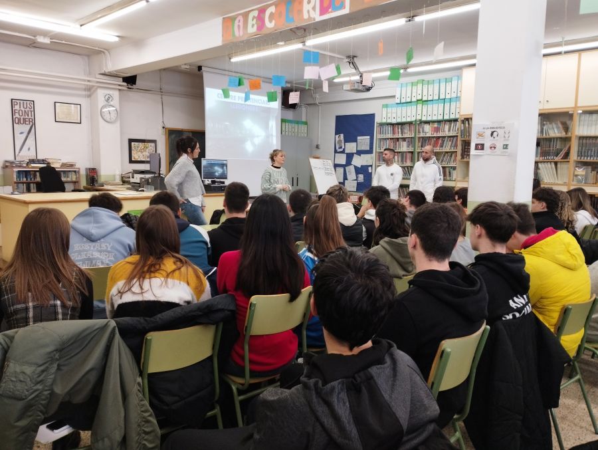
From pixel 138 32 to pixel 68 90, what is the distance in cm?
230

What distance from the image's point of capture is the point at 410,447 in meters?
0.89

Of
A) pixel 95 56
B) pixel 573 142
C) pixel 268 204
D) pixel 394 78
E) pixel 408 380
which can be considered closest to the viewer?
pixel 408 380

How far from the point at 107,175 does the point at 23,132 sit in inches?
58.8

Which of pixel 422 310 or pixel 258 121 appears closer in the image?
pixel 422 310

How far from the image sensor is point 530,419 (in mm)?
1701

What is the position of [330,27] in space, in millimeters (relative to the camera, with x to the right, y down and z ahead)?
(372, -2323, 5141)

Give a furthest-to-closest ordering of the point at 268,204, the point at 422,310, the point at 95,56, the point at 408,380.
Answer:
the point at 95,56 > the point at 268,204 > the point at 422,310 > the point at 408,380

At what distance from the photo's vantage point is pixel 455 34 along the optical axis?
636 cm

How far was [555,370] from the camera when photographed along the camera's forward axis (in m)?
1.74

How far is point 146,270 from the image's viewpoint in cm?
181

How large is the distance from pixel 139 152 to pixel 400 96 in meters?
5.30

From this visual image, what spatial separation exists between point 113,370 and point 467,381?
127 centimetres

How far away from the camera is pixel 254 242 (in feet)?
6.40

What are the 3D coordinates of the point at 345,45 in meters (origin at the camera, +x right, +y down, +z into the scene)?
(0.75, -2.93, 7.12)

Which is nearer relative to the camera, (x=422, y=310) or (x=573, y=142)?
(x=422, y=310)

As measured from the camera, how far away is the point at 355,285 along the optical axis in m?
0.96

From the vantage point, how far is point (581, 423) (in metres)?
2.40

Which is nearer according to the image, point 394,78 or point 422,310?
point 422,310

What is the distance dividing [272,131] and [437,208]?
26.8ft

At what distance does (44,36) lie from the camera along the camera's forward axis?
22.4 ft

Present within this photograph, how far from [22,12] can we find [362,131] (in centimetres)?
645

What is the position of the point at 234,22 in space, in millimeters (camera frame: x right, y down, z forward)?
(-843, -2629, 5684)
